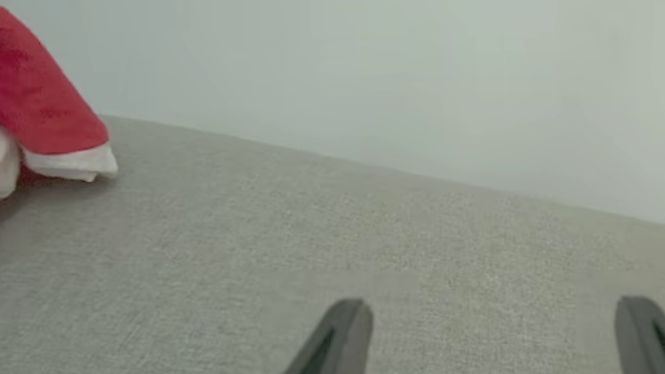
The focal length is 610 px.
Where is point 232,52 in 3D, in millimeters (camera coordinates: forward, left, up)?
(675, 98, 137)

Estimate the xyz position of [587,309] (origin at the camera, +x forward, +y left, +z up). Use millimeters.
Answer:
(281, -123, -60)

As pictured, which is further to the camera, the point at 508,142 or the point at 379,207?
the point at 508,142

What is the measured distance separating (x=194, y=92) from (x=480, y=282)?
48.4cm

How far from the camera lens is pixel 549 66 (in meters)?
0.612

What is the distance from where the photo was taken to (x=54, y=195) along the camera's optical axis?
1.124 ft

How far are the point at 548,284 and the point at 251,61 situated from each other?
0.459m

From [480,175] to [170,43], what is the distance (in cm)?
35.1

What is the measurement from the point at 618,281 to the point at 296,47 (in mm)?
442

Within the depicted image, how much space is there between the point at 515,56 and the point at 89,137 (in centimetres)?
43.2

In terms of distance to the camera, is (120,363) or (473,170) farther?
(473,170)

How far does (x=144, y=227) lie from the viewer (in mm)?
319

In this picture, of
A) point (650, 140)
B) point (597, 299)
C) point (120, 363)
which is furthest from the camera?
point (650, 140)

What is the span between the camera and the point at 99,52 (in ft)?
2.318

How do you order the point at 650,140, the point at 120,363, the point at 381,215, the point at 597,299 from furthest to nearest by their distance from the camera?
the point at 650,140, the point at 381,215, the point at 597,299, the point at 120,363

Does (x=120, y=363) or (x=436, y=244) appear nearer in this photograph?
(x=120, y=363)

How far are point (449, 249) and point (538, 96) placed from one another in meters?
0.366

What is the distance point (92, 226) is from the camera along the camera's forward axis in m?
0.318

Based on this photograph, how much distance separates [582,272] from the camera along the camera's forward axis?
312 mm

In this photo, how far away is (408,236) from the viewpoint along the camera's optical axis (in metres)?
0.332

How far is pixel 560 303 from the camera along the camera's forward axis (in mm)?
284

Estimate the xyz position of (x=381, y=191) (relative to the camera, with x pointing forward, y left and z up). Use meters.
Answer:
(0.380, -0.030, -0.003)

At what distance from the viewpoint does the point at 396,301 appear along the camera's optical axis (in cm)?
27.6
